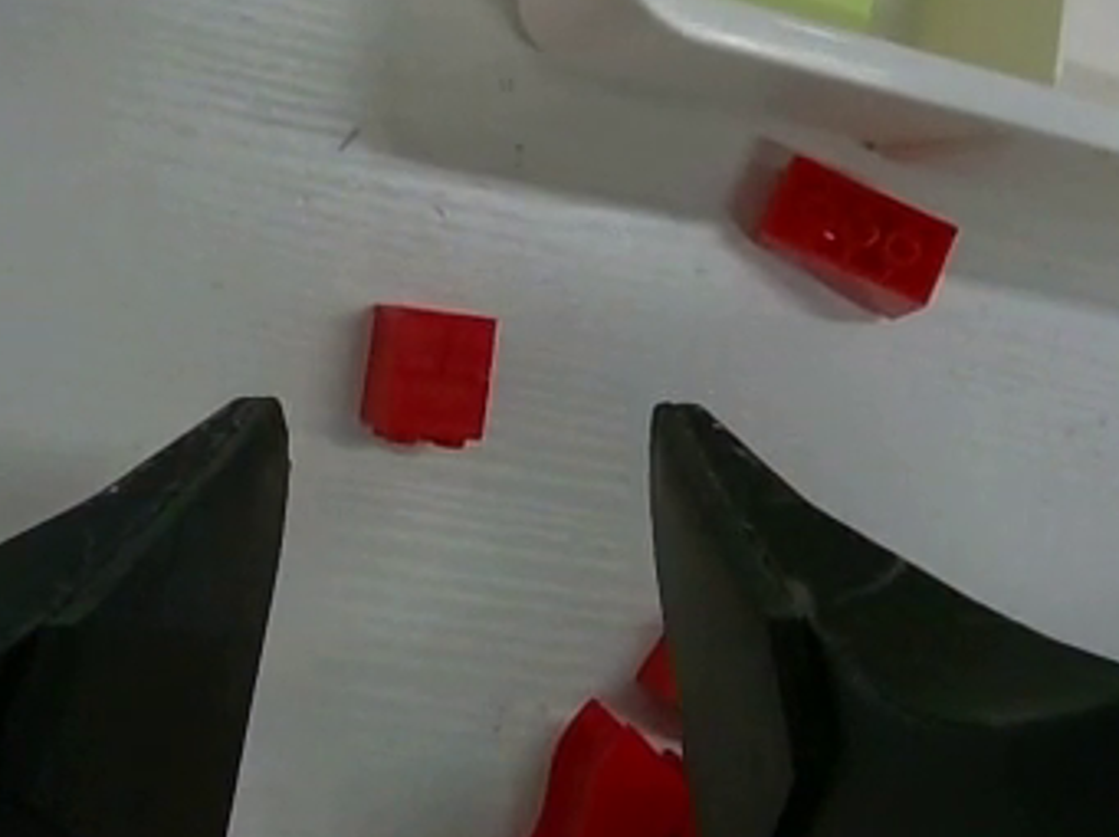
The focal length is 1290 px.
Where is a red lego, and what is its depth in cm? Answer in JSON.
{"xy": [434, 359], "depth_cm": 19.6}
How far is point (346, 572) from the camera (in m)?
0.206
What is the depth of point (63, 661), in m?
0.079
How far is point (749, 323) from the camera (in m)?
0.233
